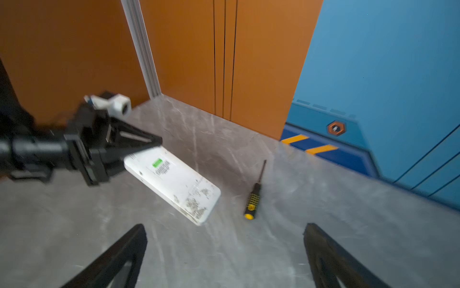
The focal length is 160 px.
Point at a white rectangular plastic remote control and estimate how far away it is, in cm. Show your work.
Location: (171, 181)
Endpoints: (139, 152), (211, 210)
Apparent span = √((211 − 139)² + (210 − 152)²) = 92 px
True span ≈ 13.0 cm
Distance = focal length × true span / apparent span = 160 × 13.0 / 92 = 22.6 cm
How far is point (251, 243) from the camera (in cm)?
34.6
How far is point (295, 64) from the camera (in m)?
0.429
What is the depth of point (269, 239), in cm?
35.1
